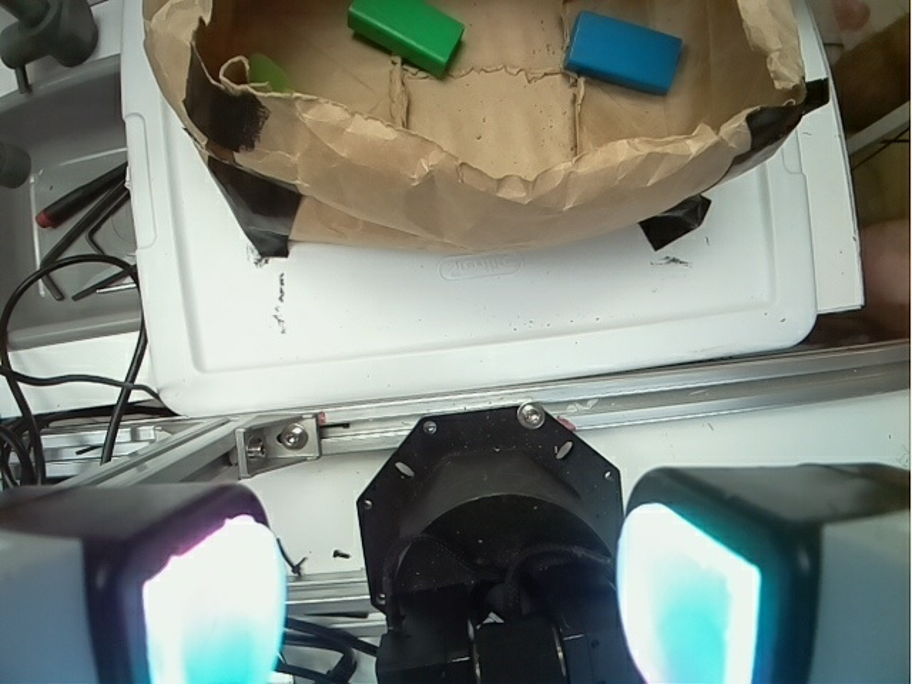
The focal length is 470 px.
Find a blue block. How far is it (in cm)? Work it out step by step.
Pixel: (623, 50)
Endpoints: (570, 38), (678, 69)
Apparent span = sqrt((678 - 570)^2 + (69 - 38)^2) = 112 px
True span ≈ 6.8 cm
Distance = focal length * true span / apparent span = 470 * 6.8 / 112 = 28.5 cm
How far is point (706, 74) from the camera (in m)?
0.259
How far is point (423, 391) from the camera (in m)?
0.282
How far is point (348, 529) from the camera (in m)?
0.280
